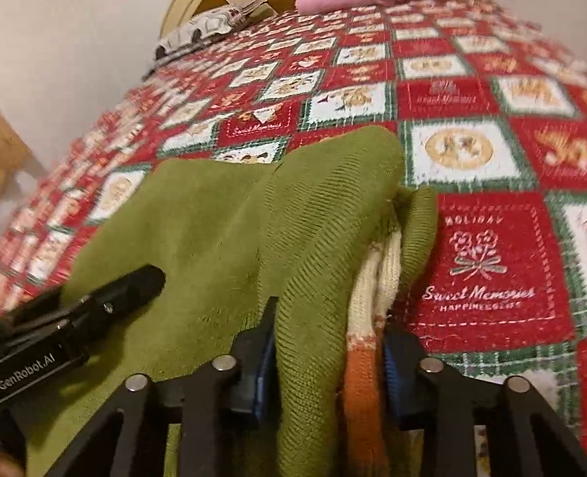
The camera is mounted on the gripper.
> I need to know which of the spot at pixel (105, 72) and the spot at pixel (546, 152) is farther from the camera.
The spot at pixel (105, 72).
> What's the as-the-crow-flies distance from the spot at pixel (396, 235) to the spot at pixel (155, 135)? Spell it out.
Seventeen inches.
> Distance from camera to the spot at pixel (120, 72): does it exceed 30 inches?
Yep.
